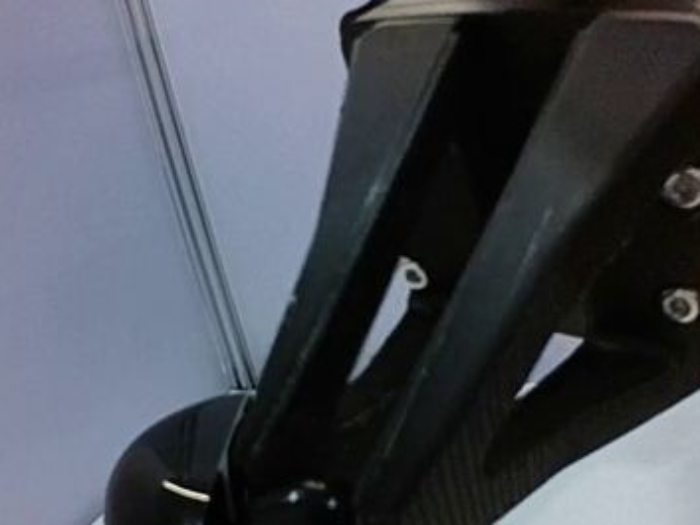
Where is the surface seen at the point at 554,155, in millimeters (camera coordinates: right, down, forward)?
(26, -14, 82)

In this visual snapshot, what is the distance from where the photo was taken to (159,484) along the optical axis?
7.8 cm

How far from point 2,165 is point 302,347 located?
0.69 m

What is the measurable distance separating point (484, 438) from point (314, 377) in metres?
0.02

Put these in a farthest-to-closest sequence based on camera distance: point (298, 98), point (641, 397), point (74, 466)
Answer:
point (298, 98) > point (74, 466) > point (641, 397)

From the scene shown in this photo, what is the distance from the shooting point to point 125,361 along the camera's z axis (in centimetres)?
80.1

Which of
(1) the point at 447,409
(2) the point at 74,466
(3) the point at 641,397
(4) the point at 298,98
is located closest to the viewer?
(1) the point at 447,409

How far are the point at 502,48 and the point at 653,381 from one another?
0.06m

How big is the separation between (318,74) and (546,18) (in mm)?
756

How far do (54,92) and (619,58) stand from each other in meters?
0.78

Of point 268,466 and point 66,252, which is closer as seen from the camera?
point 268,466

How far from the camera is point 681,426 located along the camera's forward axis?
629mm

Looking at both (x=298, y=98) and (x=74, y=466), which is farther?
(x=298, y=98)

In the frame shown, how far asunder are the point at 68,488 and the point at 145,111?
1.682 feet

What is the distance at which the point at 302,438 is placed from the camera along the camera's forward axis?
84mm

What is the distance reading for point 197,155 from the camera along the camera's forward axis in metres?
0.93

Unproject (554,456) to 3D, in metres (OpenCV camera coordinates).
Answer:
(0.031, 0.029, 0.096)

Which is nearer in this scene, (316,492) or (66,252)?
(316,492)

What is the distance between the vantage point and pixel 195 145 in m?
0.93

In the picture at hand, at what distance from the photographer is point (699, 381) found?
4.25 inches

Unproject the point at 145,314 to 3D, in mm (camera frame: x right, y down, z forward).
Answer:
(-266, 65, 850)

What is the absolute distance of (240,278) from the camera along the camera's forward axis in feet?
3.20

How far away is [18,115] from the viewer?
685 mm
